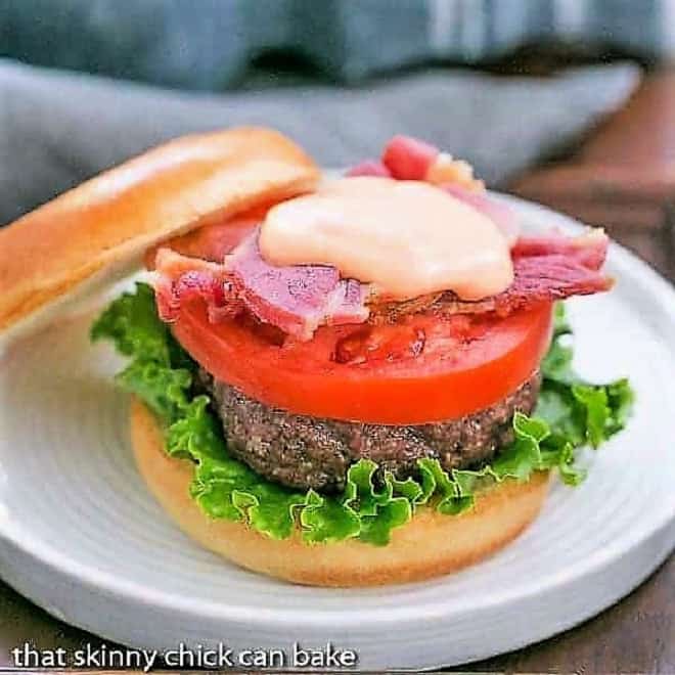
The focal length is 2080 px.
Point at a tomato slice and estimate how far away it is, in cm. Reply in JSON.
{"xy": [375, 362], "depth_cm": 48.8}
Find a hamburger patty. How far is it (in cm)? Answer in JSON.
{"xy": [353, 443], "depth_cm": 49.3}
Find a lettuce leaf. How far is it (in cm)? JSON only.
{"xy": [365, 488], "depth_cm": 48.8}
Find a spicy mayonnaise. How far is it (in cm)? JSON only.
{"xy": [391, 238], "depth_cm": 49.3}
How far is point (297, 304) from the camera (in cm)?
47.8
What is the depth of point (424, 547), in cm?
49.3
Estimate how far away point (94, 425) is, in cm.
56.0
